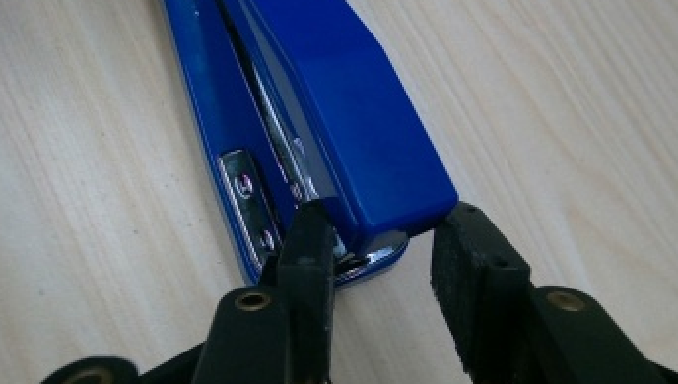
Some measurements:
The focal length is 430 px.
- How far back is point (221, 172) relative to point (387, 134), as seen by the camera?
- 0.046 m
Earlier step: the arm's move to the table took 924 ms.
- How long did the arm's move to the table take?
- 924 ms
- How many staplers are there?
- Just one
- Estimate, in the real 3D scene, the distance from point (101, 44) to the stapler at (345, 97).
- 0.111 m
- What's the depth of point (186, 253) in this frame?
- 0.139 m
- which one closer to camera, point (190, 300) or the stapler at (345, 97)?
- The stapler at (345, 97)
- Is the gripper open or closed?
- Open
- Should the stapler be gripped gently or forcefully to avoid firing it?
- Gently
